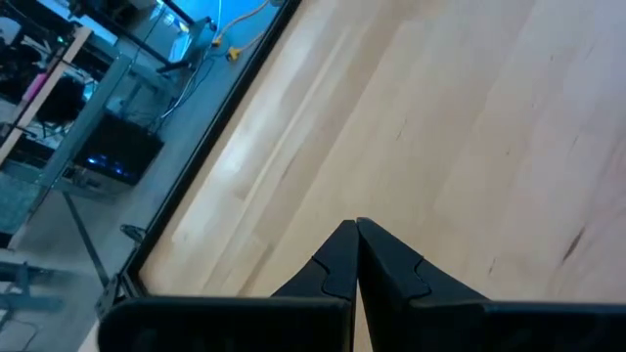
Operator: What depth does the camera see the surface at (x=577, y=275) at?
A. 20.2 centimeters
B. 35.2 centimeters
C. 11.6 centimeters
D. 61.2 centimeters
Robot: A
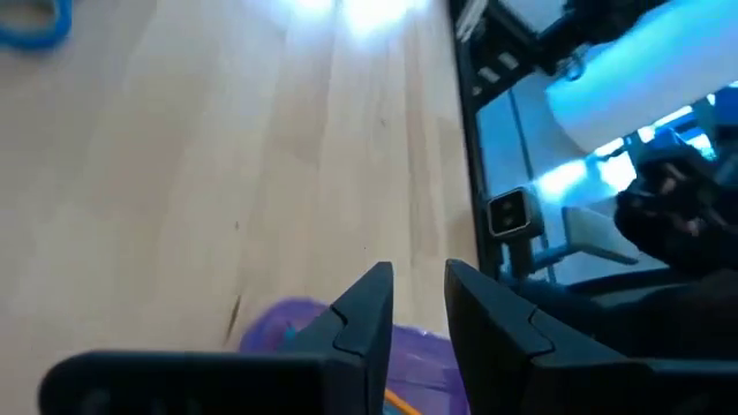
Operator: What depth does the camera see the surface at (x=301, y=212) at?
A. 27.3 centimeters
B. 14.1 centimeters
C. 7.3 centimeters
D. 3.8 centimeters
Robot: A
